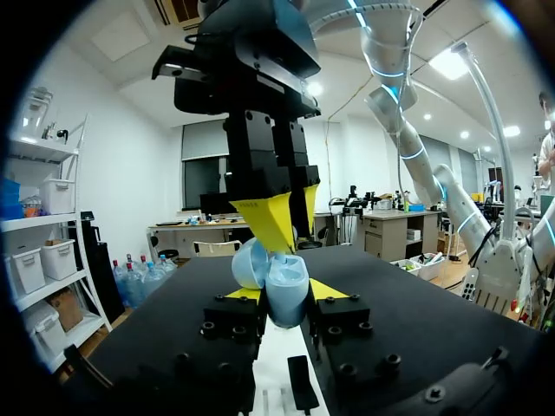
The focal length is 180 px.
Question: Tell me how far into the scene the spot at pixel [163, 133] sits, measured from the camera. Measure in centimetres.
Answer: That's 244.7 centimetres.

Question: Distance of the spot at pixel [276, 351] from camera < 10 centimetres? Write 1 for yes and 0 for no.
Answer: 0

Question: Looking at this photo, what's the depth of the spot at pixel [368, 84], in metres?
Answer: 1.802 metres from the camera.

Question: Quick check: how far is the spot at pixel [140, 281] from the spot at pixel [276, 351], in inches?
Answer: Just about 64.0 inches.

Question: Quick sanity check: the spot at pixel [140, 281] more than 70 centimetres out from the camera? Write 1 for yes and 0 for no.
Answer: 1

